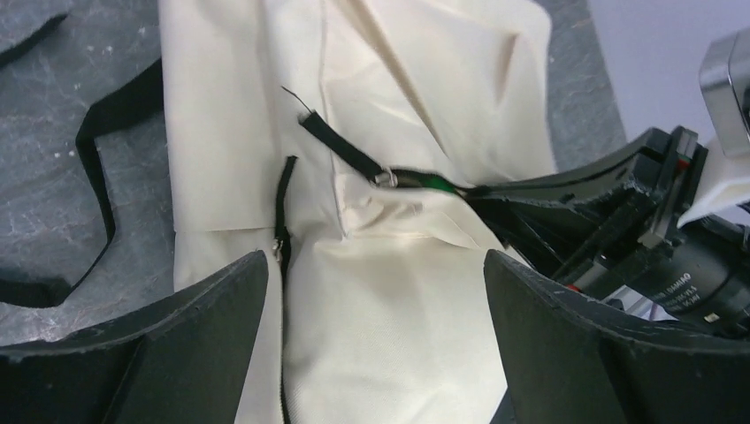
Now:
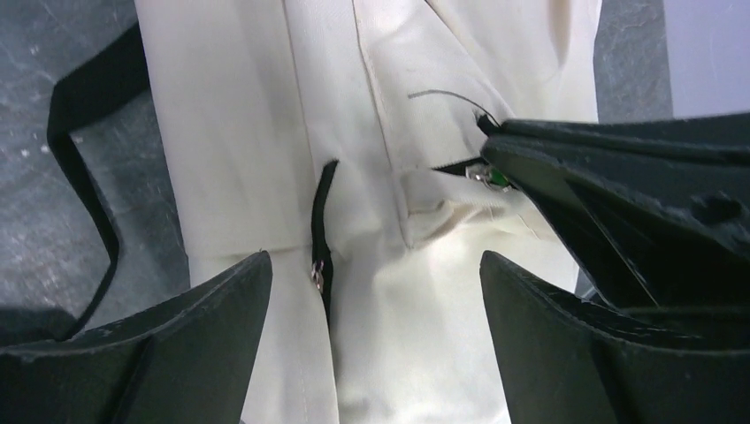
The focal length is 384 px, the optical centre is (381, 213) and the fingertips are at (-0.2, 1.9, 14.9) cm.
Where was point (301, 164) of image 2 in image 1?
[268, 164]
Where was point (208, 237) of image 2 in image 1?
[195, 217]
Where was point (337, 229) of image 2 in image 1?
[293, 215]
